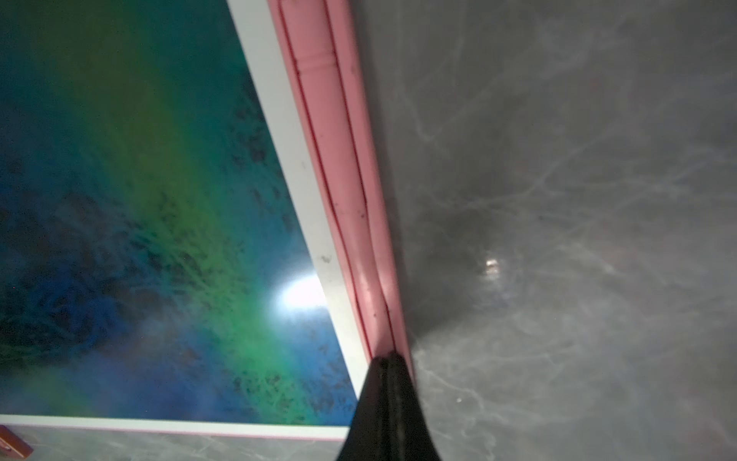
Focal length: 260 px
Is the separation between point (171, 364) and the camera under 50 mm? No.
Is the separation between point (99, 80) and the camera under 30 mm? No.
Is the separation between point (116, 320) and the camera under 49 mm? No.
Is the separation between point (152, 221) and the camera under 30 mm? No.
